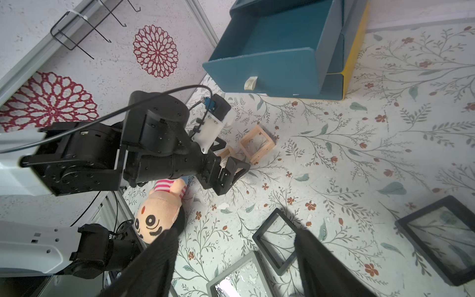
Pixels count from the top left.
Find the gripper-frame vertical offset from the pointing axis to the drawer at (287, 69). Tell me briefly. Move the gripper 7.4 centimeters up.
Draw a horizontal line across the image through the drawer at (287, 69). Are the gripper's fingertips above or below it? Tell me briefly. In the image, the gripper's fingertips are below the drawer at (287, 69).
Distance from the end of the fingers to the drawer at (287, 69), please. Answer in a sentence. The drawer at (287, 69) is located 19.2 centimeters from the end effector's fingertips.
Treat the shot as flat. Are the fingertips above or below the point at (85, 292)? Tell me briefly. In the shot, the fingertips are above the point at (85, 292).
